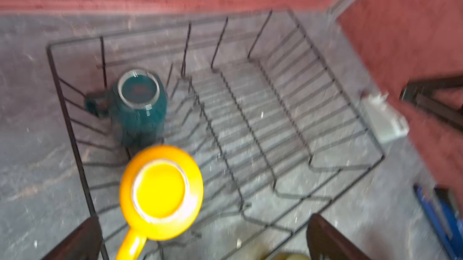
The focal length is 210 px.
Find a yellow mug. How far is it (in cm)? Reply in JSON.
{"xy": [160, 184], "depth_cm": 19.6}
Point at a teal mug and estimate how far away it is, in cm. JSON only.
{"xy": [133, 102], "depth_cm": 24.5}
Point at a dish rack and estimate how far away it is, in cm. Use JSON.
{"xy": [269, 126], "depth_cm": 46.9}
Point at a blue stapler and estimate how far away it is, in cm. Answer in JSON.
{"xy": [450, 228], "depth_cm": 47.4}
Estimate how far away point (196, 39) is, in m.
0.503
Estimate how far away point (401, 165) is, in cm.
55.7
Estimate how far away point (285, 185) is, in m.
0.423
